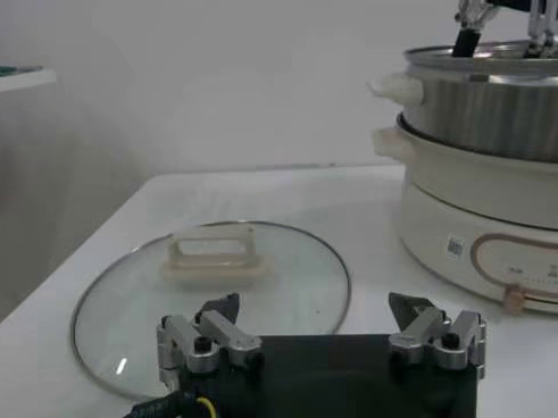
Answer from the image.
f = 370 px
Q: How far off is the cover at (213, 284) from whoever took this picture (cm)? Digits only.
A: 41
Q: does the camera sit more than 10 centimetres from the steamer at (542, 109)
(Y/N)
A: Y
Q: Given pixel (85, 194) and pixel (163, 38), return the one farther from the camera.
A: pixel (85, 194)
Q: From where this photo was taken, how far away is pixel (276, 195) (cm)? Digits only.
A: 62
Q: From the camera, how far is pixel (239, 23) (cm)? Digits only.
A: 64
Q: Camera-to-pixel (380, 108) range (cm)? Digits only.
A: 68
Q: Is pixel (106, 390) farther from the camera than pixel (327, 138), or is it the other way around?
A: pixel (327, 138)
